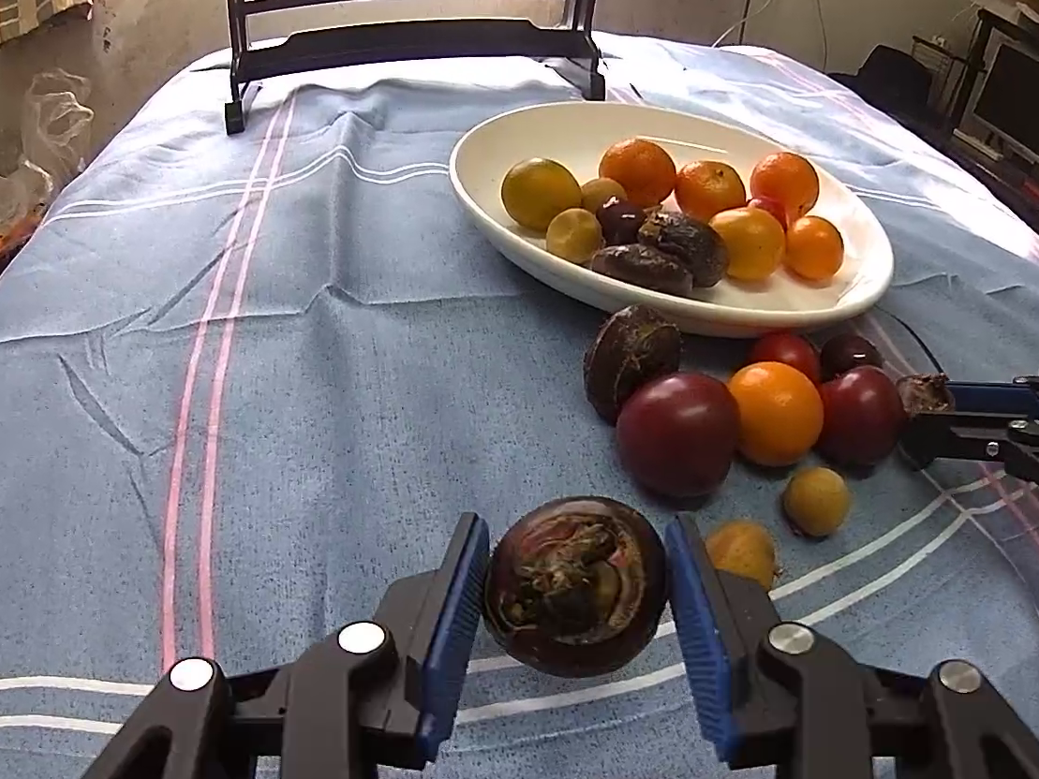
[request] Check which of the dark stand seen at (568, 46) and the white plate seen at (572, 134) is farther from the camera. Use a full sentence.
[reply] For the dark stand seen at (568, 46) versus the white plate seen at (572, 134), the deeper object is the dark stand.
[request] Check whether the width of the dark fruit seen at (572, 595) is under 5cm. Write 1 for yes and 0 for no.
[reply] 1
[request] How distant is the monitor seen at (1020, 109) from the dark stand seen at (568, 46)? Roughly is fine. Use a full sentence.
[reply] Measured point to point, the dark stand seen at (568, 46) and the monitor seen at (1020, 109) are 146cm apart.
